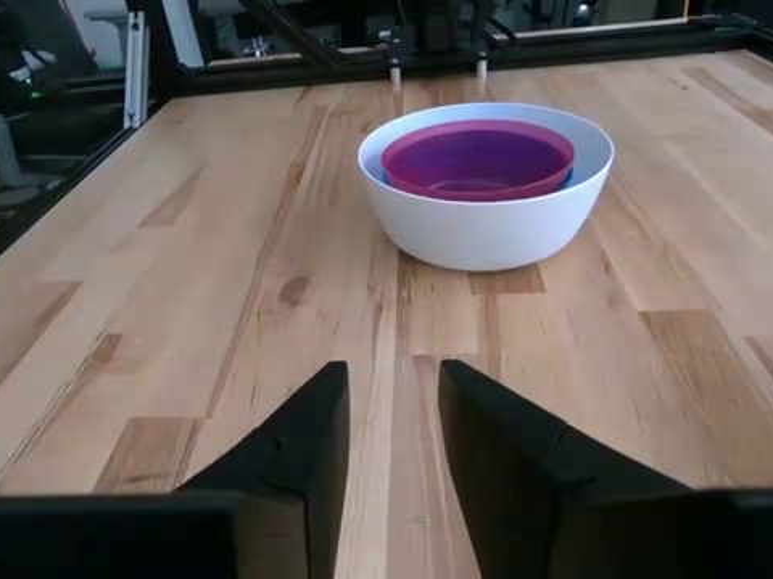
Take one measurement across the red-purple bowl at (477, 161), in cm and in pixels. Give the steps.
Real size ≈ 12.1 cm
Edge pixels: (380, 160), (572, 160)
Size in pixels = 572 - 380 = 192 px
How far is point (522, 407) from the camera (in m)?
0.081
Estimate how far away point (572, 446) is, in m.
0.068
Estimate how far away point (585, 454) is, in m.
0.066
